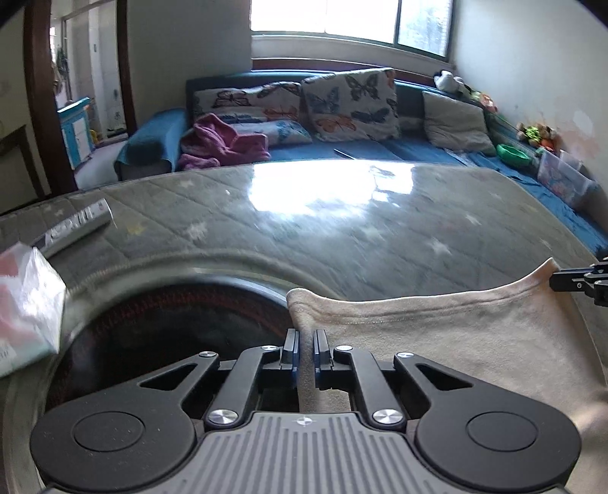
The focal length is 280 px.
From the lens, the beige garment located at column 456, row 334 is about 17 cm away.
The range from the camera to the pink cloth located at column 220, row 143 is 108 cm.
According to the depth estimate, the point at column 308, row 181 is 35 cm from the camera.
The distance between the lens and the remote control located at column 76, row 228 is 24 cm.
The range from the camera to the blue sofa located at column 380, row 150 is 140 cm.
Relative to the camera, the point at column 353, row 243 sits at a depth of 26 cm.
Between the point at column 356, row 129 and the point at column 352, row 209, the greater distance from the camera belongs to the point at column 356, row 129.
